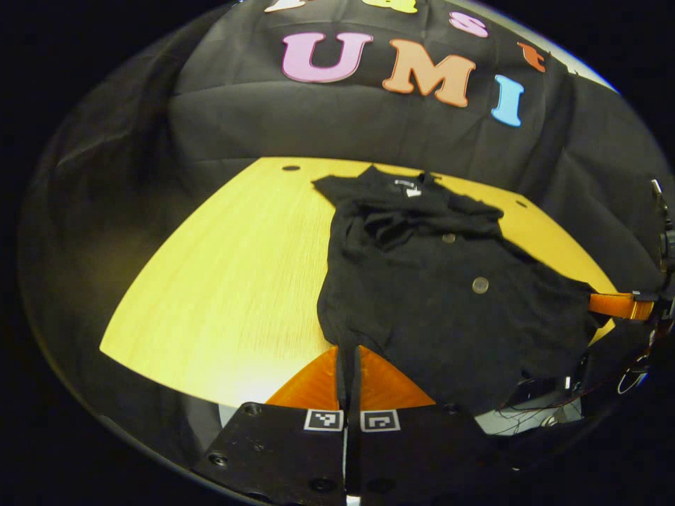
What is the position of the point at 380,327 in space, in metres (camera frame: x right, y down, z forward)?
(0.039, 0.079, 0.196)

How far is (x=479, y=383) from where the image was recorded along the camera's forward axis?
14.1 cm

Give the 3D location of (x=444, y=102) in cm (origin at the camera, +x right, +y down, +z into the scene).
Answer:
(35.5, -59.5, 53.3)

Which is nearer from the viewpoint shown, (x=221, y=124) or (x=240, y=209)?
(x=240, y=209)

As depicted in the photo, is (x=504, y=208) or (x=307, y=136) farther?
(x=307, y=136)

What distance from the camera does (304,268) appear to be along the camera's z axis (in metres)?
0.271

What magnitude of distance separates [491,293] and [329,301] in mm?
214

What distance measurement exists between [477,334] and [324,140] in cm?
73.9

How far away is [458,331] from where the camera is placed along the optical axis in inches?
7.68

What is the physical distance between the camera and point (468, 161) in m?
0.695

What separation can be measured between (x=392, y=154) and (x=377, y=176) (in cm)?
27.3

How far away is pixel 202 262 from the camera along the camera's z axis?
269mm

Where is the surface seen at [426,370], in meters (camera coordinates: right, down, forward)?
(0.078, 0.119, 0.162)

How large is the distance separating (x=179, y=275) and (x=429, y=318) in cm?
31.7

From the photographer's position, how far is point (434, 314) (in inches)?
8.52

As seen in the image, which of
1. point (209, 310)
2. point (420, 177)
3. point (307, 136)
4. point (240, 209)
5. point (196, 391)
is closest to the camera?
point (196, 391)

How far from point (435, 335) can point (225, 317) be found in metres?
0.216

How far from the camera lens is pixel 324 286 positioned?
0.761 ft

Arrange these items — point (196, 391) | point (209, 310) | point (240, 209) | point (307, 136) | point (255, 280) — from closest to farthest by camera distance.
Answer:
point (196, 391)
point (209, 310)
point (255, 280)
point (240, 209)
point (307, 136)

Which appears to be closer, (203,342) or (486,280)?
(203,342)

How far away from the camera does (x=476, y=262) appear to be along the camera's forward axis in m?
0.285

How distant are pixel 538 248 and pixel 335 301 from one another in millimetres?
491

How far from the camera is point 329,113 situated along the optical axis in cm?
59.0
